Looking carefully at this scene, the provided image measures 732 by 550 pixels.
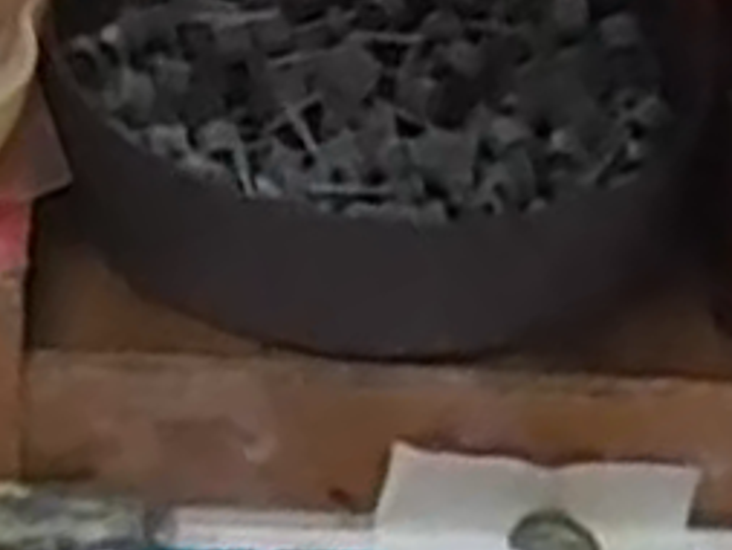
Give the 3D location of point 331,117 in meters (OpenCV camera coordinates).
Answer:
(-0.011, -0.052, 0.681)

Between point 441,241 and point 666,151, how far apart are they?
0.087 meters

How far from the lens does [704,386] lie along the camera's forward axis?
0.650 m

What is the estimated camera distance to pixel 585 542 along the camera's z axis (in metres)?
0.658

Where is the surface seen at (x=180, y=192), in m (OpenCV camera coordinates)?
(-0.055, -0.025, 0.617)

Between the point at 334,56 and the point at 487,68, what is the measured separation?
0.054m

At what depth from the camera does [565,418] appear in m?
0.647

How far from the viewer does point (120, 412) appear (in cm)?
63.5

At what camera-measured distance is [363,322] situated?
62.6cm

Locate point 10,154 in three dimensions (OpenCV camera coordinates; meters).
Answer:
(-0.108, -0.036, 0.627)

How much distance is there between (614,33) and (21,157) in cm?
21.7

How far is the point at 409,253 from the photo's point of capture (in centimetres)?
62.7

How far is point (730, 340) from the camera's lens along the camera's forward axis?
0.654 m

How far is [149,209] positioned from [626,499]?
7.03 inches

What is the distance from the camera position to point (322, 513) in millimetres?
656

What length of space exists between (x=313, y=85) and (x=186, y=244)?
0.092 m

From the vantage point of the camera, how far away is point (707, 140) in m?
0.672
